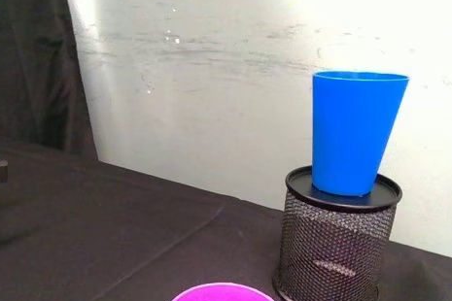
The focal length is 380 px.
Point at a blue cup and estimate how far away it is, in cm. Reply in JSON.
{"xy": [355, 103], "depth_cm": 24.5}
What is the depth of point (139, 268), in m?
0.358
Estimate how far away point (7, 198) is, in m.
0.503
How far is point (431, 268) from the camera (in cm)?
36.1
